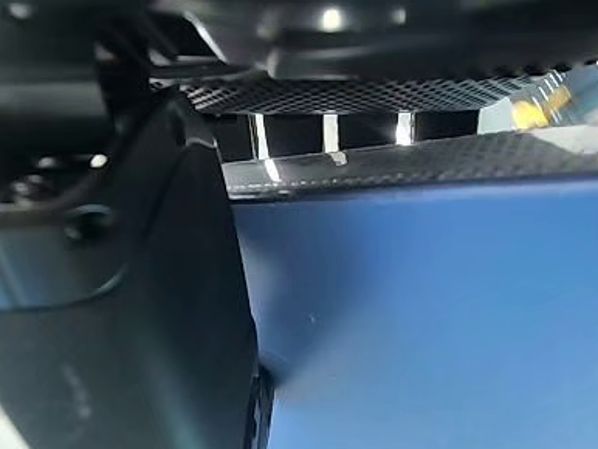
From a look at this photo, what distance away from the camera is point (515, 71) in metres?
0.061

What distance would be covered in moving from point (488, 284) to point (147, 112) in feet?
0.186

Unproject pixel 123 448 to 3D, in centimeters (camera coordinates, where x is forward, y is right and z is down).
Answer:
(6.5, -2.4, 3.1)

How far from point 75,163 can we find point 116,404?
0.031 meters

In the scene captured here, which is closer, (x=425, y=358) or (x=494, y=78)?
(x=494, y=78)

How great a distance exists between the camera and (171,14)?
5.6 cm

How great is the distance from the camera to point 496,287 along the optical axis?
7.3 centimetres

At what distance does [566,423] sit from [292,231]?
61 mm

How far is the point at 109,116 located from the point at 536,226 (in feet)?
0.198

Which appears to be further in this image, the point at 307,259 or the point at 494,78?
the point at 307,259

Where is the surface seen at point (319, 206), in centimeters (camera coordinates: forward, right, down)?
(8.4, 0.4, -0.3)

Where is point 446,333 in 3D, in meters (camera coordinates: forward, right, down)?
(0.081, 0.027, 0.020)

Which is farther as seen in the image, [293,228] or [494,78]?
[293,228]

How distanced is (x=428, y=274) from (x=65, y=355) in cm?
5.5

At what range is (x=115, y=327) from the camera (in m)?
0.058

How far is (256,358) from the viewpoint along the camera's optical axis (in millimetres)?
89

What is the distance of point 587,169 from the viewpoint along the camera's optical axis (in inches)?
2.55

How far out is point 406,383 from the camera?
9.1 centimetres

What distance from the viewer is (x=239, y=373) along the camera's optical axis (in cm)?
8.1

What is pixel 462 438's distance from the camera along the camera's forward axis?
89 millimetres
